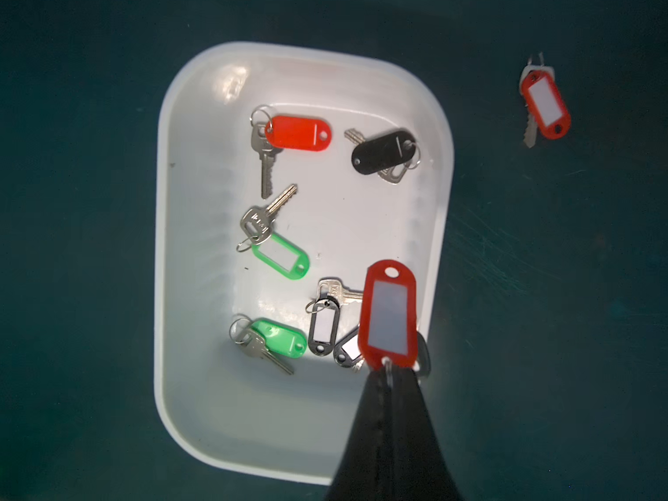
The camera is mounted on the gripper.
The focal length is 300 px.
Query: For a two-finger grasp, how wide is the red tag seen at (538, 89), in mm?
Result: 23
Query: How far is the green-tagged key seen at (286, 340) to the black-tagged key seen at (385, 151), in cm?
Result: 16.1
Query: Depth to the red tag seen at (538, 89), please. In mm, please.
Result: 210
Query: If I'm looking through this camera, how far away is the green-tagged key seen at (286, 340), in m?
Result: 0.241
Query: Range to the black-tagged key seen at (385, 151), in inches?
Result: 8.4
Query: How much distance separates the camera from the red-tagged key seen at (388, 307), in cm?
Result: 10.6
